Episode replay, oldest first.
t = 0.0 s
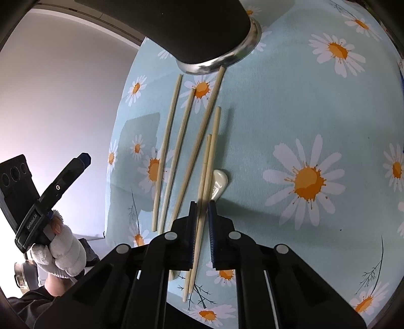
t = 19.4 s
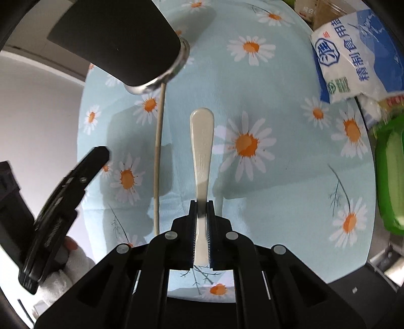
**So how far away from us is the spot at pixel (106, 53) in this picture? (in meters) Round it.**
0.10

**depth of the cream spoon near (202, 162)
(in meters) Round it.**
0.11

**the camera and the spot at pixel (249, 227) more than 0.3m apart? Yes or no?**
No.

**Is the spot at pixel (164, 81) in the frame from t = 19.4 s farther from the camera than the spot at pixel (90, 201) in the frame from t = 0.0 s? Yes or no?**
No.

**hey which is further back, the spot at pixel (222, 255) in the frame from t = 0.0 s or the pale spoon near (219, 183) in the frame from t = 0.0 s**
pale spoon near (219, 183) in the frame from t = 0.0 s

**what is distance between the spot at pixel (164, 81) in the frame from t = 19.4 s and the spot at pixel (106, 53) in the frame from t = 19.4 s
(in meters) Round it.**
0.09

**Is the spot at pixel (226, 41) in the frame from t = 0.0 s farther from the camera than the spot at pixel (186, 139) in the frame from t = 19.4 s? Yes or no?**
No.

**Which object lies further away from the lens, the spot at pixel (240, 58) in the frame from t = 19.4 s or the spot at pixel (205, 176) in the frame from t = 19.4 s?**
spot at pixel (240, 58) in the frame from t = 19.4 s

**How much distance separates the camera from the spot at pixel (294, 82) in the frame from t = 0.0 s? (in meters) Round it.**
0.10

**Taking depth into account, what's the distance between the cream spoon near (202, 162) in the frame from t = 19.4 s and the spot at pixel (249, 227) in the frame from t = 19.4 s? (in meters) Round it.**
0.09

